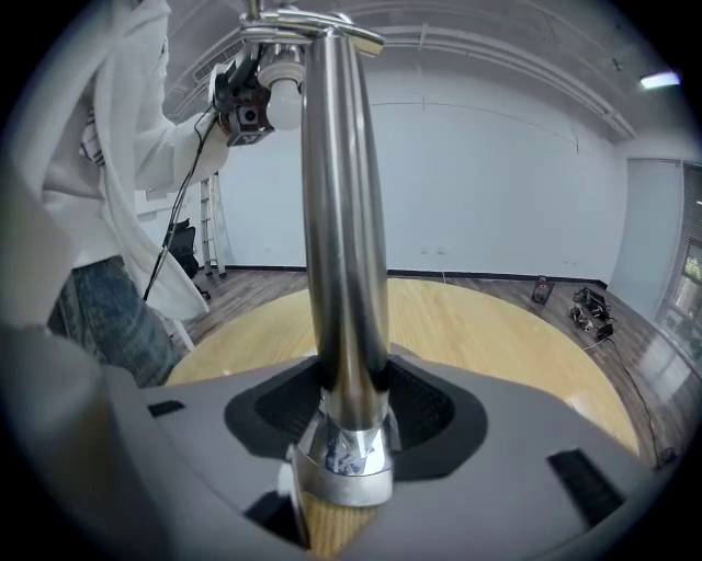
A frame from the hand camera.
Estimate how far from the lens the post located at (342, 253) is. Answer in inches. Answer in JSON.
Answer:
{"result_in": 2.5}
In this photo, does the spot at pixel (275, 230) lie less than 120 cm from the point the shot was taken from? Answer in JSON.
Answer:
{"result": false}
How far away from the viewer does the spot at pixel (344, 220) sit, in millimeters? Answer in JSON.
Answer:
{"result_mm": 63}
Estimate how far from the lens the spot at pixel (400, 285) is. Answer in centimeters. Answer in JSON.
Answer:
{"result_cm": 36.2}
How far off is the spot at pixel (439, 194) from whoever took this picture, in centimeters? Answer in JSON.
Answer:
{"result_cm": 172.2}
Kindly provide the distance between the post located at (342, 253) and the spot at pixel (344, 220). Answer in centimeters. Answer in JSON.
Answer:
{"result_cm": 1.3}
